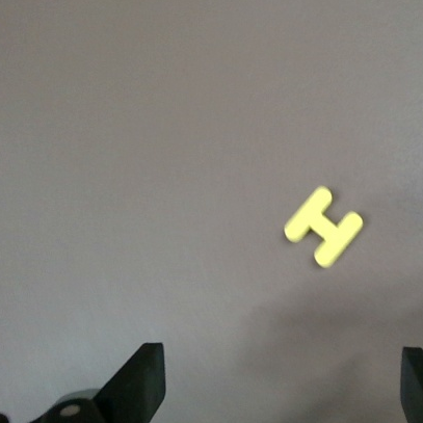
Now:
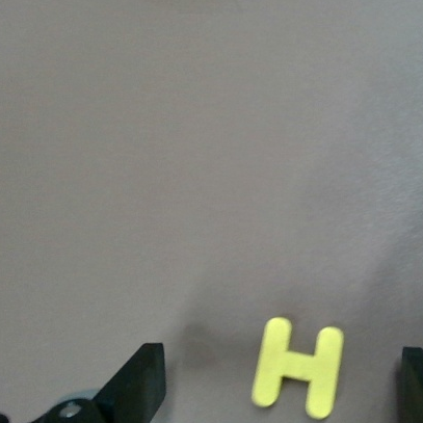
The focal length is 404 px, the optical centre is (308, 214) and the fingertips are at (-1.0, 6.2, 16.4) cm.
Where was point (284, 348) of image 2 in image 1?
[320, 210]
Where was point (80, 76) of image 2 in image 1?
out of view
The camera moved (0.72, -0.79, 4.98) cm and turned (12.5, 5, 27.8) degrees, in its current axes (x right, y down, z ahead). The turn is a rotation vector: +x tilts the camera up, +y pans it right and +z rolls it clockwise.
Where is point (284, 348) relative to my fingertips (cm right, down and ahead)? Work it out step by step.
Match in image 1: (320, 210)
Lens distortion: small
Without the rotation = (320, 210) rotated by (-12.5, -5, -27.8) degrees = (304, 299)
Shift in y = 299 - 348 = -49 px
Pixels from centre = 299 - 214 = 85 px
Depth = (focal length * move down - pixels from centre * move ahead) / shift = (404 * (-0.79) - 85 * 4.98) / (-49) = (-319.16 - 423.3) / (-49) = -742.46 / (-49) = 15.2 cm
Right of the camera = (x - centre x) * depth / focal length = (284 - 308) * 15.2 / 404 = -0.9 cm
Down from the camera = (y - centre y) * depth / focal length = (348 - 214) * 15.2 / 404 = 5.0 cm
Offset = (right, down, depth) - fingertips = (-0.9, 5.0, 15.2) - (-1.0, 6.2, 16.4) = (0.1, -1.2, -1.2) cm
Between the fingers? maybe
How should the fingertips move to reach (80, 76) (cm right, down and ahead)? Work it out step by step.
Match in image 1: out of view, so can't triangulate
Depth by eye: about 20.6 cm
Right of the camera: about -11.8 cm
Down from the camera: about -7.1 cm
Offset = (right, down, depth) - fingertips = (-11.8, -7.1, 20.6) - (-1.0, 6.2, 16.4) = (-10.8, -13.3, 4.2) cm
Between the fingers? no
